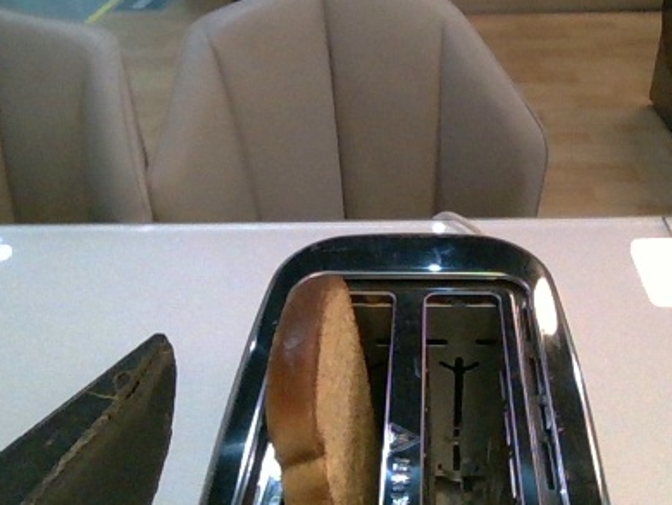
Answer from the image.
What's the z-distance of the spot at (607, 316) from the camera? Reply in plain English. The estimated depth of the spot at (607, 316) from the camera is 59.8 centimetres.
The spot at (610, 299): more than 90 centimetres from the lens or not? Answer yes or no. No
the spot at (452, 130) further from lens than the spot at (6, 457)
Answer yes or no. Yes
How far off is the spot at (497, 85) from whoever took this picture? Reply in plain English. Looking through the camera, the spot at (497, 85) is about 84.4 centimetres away.
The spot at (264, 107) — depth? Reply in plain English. The distance between the lens and the spot at (264, 107) is 86.6 centimetres.
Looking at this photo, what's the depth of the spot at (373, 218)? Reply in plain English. Along the camera's viewing axis, the spot at (373, 218) is 94.1 centimetres out.
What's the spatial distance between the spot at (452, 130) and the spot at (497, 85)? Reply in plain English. Measured point to point, the spot at (452, 130) and the spot at (497, 85) are 8.2 centimetres apart.
